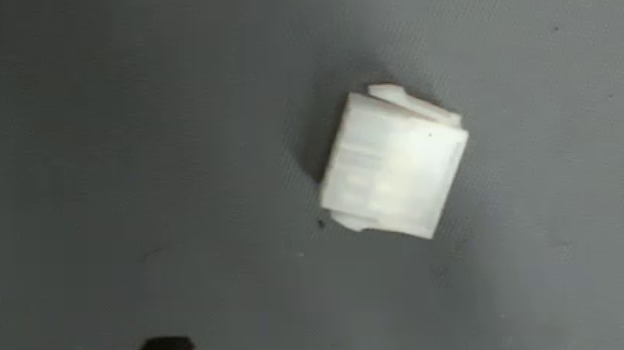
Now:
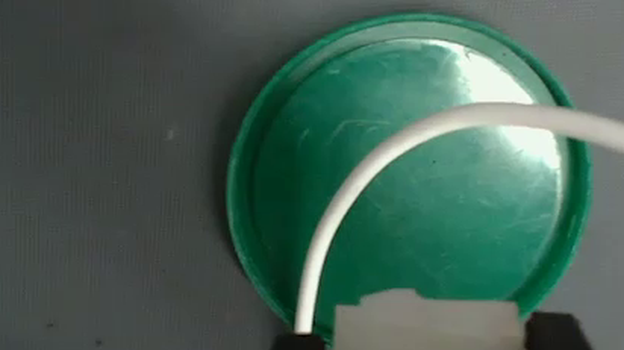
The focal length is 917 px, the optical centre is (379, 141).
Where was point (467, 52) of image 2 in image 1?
out of view
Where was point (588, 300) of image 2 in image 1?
out of view
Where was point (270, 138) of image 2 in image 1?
out of view
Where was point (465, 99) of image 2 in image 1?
out of view
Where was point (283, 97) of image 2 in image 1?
out of view
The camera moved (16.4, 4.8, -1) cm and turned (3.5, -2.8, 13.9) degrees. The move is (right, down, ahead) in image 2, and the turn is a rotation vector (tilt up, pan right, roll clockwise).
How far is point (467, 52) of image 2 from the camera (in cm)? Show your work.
In image 1: out of view, so can't triangulate
Estimated depth ≈ 21.4 cm
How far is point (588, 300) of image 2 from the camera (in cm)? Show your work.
In image 1: out of view, so can't triangulate
Estimated depth ≈ 23.6 cm
